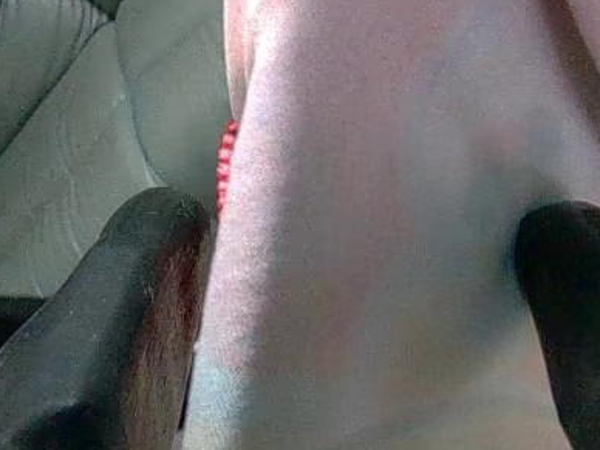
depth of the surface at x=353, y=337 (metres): 0.082
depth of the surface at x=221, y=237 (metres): 0.073
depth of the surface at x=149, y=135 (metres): 0.779
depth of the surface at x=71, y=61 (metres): 1.029
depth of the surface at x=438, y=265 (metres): 0.090
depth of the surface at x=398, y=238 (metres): 0.085
